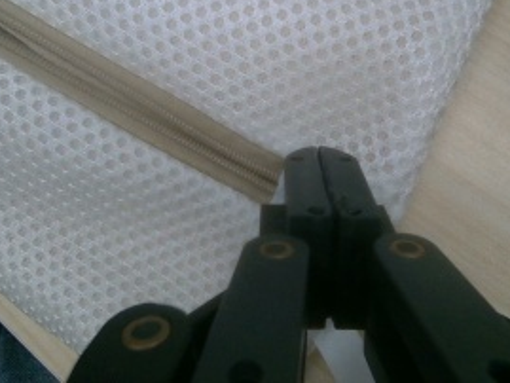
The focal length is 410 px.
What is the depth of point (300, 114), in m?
0.104
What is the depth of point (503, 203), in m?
0.107
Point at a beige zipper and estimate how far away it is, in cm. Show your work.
Pixel: (127, 101)
Edges: (60, 89), (84, 47)
Apparent size = √((84 − 60)² + (89 − 47)²) = 48 px
Actual size ≈ 1.4 cm
Depth = focal length × actual size / apparent size = 410 × 1.4 / 48 = 12.0 cm
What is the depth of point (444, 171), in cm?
11.0
